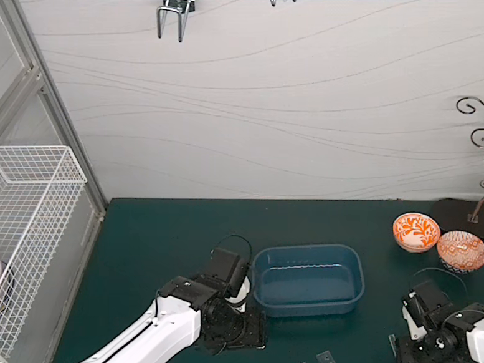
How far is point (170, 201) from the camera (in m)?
1.232
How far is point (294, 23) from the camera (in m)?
0.908
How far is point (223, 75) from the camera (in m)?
0.984
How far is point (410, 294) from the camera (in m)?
0.754
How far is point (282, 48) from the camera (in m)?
0.946
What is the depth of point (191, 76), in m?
0.989
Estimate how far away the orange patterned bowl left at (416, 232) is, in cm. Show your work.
Edge pixels: (392, 232), (440, 232)
Physical size: about 11.6 cm
Size in the image = 440 - 392 = 48 px
Focal length: about 460 px
Depth = focal length * physical size / size in the image = 460 * 11.6 / 48 = 111.2 cm
